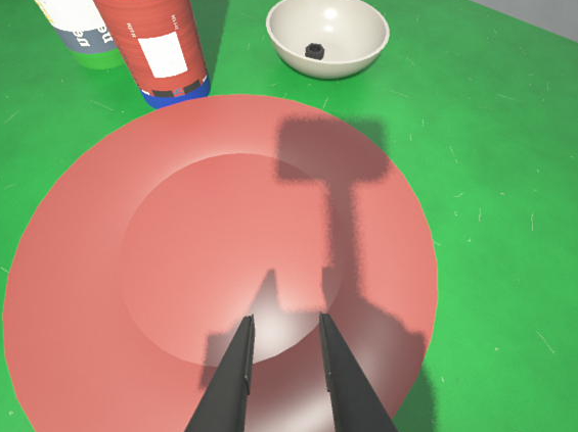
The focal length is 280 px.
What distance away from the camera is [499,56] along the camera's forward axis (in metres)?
0.289

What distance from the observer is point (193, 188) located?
19.9 centimetres

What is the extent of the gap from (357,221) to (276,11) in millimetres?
215

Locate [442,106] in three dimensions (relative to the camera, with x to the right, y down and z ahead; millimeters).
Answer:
(141, -100, 252)

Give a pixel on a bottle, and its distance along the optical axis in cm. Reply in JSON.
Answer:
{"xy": [145, 12], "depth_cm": 16.9}

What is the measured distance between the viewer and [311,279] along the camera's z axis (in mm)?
172

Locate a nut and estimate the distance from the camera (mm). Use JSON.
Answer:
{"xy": [314, 51], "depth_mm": 271}

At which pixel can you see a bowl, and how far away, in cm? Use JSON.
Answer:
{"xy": [329, 28], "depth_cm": 28.4}

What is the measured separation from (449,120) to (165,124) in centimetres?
24.1

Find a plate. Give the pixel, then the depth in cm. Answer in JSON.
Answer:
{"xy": [203, 259], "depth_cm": 17.6}

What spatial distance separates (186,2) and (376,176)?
176 millimetres

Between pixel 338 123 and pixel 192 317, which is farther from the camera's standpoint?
pixel 338 123

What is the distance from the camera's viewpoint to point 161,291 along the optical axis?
16.6cm

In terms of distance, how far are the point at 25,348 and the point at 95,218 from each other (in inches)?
3.01

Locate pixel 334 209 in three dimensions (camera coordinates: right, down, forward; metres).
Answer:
(0.032, -0.004, 0.195)

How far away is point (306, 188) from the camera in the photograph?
0.663 feet

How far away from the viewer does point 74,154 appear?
0.699ft

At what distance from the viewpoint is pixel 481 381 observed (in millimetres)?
154

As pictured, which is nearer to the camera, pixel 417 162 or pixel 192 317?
pixel 192 317

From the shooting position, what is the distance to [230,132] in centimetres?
21.7
